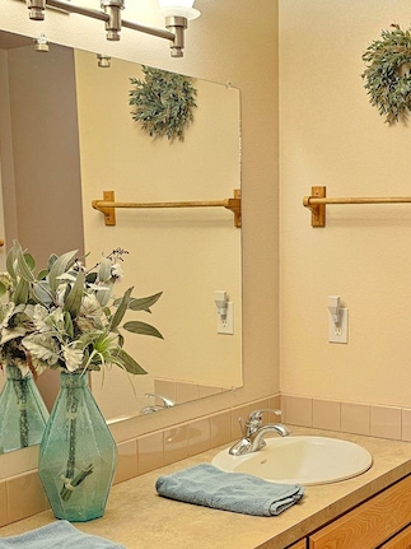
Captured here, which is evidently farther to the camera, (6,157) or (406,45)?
(406,45)

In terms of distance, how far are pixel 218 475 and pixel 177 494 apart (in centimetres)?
17

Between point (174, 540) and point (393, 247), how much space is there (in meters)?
1.22

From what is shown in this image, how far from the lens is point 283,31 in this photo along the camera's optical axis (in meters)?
2.80

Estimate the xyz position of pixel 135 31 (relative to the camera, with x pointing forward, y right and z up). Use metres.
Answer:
(2.26, -0.17, 0.61)

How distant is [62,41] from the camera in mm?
2095

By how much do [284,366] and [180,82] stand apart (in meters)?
0.98

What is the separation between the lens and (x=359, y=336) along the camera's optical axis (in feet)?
8.73

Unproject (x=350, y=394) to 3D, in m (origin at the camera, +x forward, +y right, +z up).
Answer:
(2.68, 0.47, -0.38)

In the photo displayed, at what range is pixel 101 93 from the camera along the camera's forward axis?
7.18ft

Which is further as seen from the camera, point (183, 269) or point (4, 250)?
point (183, 269)

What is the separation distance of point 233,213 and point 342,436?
77cm

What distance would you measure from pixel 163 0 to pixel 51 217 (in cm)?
64

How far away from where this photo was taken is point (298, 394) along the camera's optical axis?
2.80 meters

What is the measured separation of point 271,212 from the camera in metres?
2.78

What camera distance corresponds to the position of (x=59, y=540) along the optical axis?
1703mm

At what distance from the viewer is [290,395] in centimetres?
281

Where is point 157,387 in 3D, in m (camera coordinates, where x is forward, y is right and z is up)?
(2.32, -0.13, -0.31)

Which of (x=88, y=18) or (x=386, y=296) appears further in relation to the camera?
(x=386, y=296)

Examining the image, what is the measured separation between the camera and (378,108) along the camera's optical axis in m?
2.59

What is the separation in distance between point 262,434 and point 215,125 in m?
0.91
